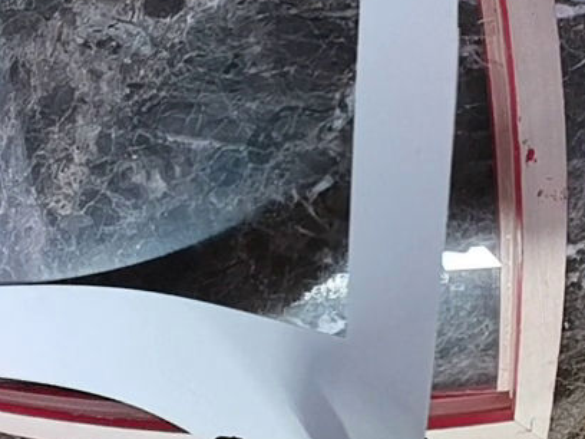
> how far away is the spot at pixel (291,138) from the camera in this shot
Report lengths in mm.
165
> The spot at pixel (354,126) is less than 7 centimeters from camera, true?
No.
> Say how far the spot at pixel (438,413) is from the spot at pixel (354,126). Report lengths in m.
0.114
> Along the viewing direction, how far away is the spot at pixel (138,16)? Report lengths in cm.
16.1
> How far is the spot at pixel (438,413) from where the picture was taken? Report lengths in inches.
6.9
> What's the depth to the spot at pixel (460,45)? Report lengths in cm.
14.6
